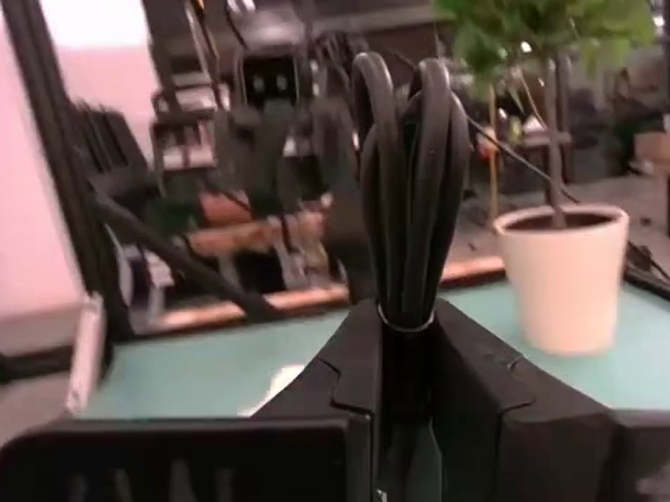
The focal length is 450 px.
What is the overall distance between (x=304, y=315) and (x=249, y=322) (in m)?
0.086

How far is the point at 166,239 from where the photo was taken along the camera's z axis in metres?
0.648

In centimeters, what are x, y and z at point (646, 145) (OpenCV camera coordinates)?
(353.7, -119.6, 485.9)

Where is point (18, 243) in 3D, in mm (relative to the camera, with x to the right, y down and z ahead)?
(-2565, -62, 3876)

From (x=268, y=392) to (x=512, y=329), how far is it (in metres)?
0.294

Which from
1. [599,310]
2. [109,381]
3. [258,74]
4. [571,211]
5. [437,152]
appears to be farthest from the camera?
[109,381]

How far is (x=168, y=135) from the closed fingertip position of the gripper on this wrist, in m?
0.294

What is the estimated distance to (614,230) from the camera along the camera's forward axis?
42.0cm

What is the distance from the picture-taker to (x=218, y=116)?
332 millimetres

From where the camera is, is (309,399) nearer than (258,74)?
Yes

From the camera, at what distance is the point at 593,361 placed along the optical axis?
443 mm

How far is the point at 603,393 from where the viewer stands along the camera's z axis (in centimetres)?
39.3

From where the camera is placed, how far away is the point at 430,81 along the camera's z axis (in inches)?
3.40

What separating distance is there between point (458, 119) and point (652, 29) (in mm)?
462

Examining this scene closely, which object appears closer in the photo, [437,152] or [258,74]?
[437,152]

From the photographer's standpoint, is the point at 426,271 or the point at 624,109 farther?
the point at 624,109

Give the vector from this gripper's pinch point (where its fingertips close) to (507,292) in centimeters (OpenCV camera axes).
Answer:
(23.1, 4.2, 53.4)

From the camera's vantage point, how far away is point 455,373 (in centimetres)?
8.0

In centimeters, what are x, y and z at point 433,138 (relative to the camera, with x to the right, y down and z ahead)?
(1.9, -2.1, 8.5)

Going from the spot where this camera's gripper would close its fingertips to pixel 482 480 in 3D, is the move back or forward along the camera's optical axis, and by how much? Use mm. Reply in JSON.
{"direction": "back", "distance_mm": 39}

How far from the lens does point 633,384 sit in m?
0.397

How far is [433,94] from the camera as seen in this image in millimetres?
85

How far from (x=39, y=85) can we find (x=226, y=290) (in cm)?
34.6

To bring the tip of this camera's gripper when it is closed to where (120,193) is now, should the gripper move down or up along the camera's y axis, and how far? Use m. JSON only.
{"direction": "up", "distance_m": 0.099}

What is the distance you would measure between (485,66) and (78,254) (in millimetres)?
567

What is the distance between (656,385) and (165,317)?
0.680 m

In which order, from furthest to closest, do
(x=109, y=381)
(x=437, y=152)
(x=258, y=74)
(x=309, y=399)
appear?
(x=109, y=381), (x=258, y=74), (x=437, y=152), (x=309, y=399)
